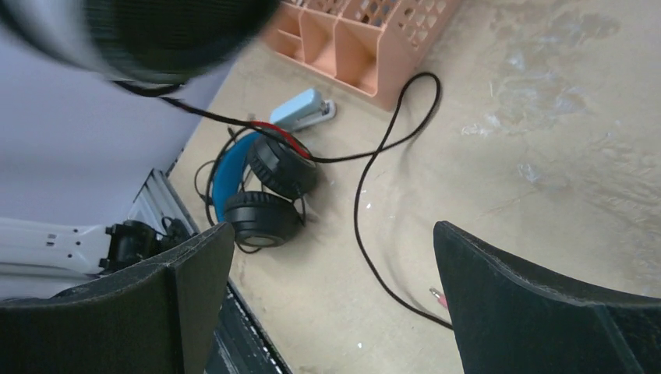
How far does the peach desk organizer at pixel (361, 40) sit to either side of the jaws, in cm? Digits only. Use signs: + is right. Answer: +3.4
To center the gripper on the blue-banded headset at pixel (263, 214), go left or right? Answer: left
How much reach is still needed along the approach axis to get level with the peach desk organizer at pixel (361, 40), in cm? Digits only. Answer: 35.9
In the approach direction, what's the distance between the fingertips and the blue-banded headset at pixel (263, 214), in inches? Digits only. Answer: 6.3
